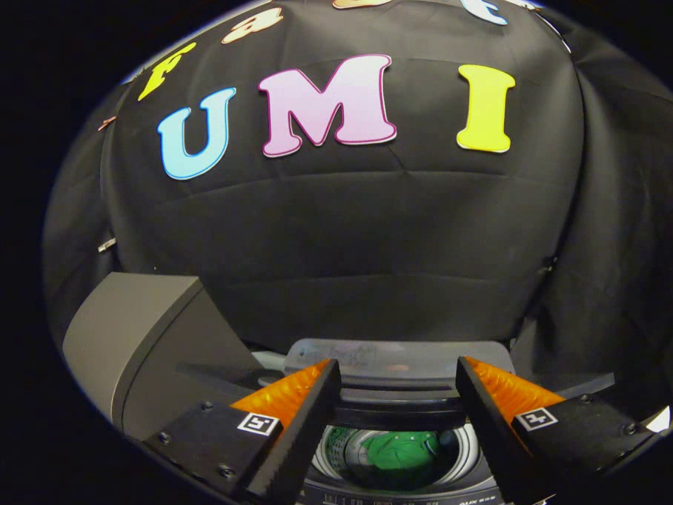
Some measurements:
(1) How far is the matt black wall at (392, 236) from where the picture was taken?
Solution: 57.7 cm.
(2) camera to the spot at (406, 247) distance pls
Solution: 58.5 cm.
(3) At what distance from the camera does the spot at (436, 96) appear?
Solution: 37.9 cm.
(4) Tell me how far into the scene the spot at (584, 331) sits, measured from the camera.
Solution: 38.8 cm.
